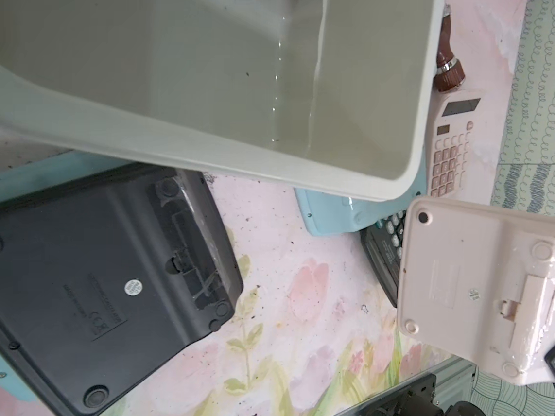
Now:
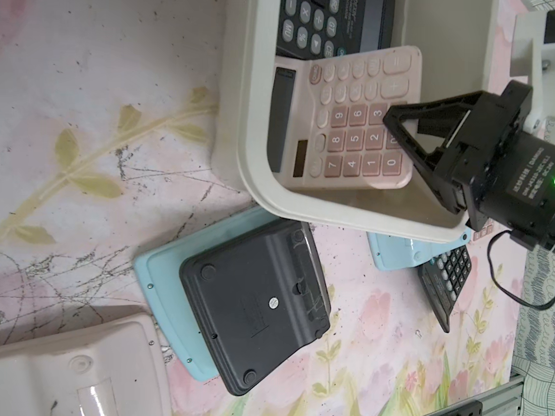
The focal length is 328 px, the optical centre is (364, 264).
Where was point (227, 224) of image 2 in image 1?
[43, 167]
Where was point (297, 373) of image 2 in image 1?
[201, 370]
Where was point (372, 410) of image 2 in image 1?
[307, 400]
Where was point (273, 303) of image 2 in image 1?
[132, 287]
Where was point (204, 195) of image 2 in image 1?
hidden
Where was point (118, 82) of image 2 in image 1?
out of view
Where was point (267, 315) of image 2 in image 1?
[122, 305]
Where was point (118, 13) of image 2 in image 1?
out of view
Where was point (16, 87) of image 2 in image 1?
out of view
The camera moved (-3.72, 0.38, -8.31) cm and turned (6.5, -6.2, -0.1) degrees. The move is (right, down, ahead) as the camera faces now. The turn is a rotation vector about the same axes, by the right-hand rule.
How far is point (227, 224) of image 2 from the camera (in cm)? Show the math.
Same point in image 1: (43, 167)
Lens distortion: small, but non-square pixels can throw off triangulation
Estimated depth ≈ 28.8 cm
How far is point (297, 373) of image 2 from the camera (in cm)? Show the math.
Same point in image 1: (201, 370)
Lens distortion: small, but non-square pixels can throw off triangulation
Estimated depth ≈ 37.7 cm
